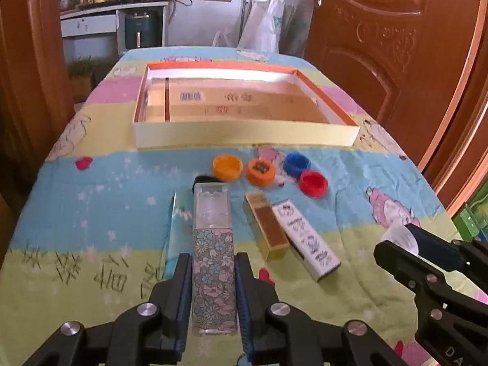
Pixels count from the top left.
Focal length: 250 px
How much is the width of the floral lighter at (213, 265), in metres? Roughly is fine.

0.02 metres

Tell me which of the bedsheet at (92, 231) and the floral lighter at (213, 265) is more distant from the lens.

the bedsheet

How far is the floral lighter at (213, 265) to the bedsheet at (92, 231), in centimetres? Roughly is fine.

13 centimetres

